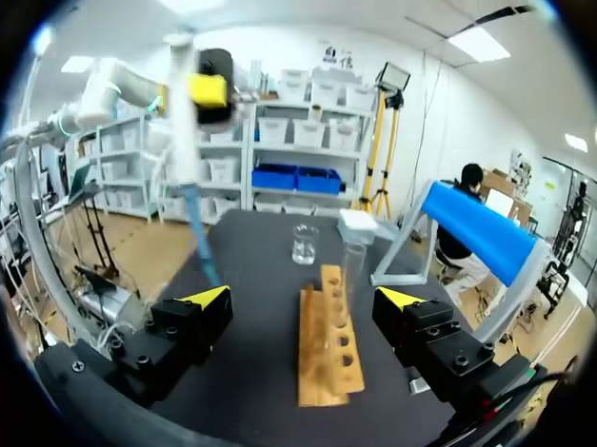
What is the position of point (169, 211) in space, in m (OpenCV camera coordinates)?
(-1.530, -0.133, 2.038)

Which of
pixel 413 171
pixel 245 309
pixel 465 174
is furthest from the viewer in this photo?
pixel 413 171

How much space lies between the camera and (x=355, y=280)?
0.212 metres

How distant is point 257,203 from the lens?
209.8cm

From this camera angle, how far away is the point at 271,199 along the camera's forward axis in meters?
2.234

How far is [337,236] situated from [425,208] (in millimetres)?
348

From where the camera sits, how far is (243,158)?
180.5cm

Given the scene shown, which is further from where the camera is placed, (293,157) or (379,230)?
(293,157)

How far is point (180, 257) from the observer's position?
5.328 feet

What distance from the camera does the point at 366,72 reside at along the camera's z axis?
1799 mm

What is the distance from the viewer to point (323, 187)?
183.8 centimetres

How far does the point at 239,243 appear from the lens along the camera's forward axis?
56.9 cm

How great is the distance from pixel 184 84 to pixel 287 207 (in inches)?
78.70

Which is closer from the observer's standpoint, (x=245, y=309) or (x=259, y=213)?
(x=245, y=309)

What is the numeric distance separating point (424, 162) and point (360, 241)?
7.746 ft

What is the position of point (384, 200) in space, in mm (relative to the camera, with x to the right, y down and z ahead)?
(1087, -294, 2382)

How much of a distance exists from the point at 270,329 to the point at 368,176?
5.569 ft

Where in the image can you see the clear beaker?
(304, 243)
